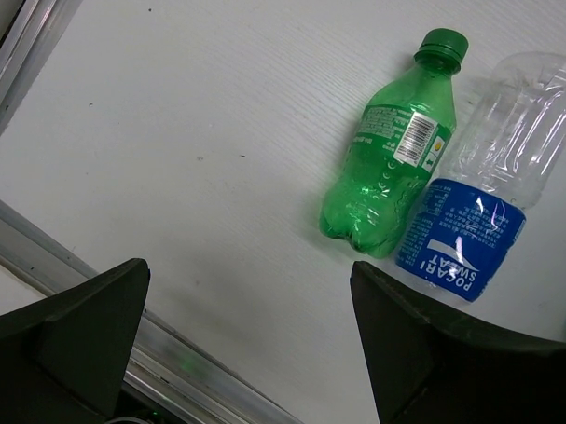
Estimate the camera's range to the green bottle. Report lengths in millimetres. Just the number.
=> 228
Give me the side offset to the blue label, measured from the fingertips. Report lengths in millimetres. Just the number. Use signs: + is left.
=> -135
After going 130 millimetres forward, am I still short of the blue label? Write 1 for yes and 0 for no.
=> 0
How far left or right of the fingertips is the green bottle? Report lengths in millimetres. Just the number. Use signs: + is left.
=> -97
